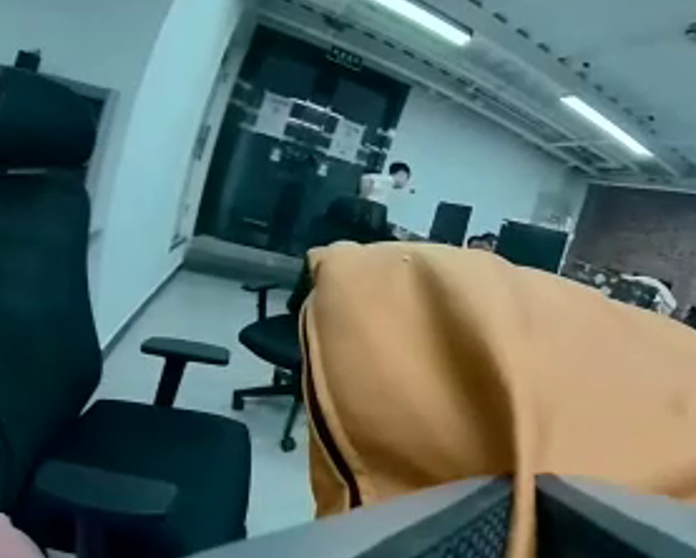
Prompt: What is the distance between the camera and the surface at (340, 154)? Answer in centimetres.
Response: It's roughly 438.2 cm from the lens.

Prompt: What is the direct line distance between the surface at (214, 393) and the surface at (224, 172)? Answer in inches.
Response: ~112.4 in

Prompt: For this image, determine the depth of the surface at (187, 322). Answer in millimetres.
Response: Depth: 2839 mm.

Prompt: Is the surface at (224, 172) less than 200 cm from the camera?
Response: no

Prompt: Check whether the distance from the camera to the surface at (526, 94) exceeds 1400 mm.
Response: yes

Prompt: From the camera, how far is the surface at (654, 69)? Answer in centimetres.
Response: I'd say 204.8 cm.

